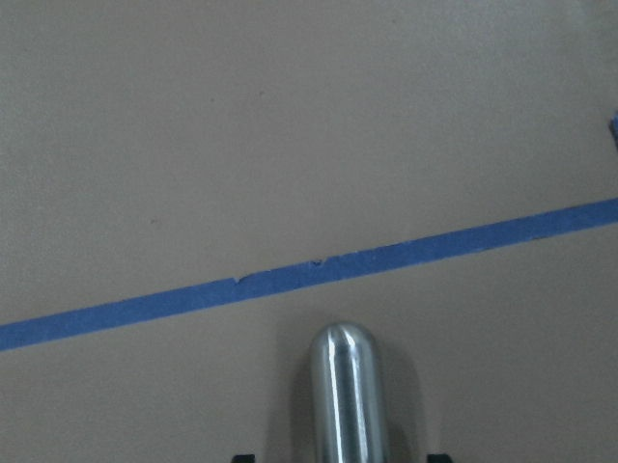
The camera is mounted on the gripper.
1. In terms of distance to the camera, which is greater: pixel (487, 135) or pixel (318, 444)? Return JSON.
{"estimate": "pixel (487, 135)"}
2. In terms of distance to the camera, which is greater: pixel (403, 398) or pixel (239, 55)? Return JSON.
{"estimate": "pixel (239, 55)"}
3. Guess how far pixel (57, 229) is from the lens. Use inches. No need to be exact. Return JSON.
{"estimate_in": 7}
4. How far off is pixel (92, 310) from whoever took this picture in inches? No need to be exact. Return JSON.
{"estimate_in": 7}
5. For this image, determine the depth of pixel (184, 285). Use inches. No need to be exact. Return JSON.
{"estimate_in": 7}
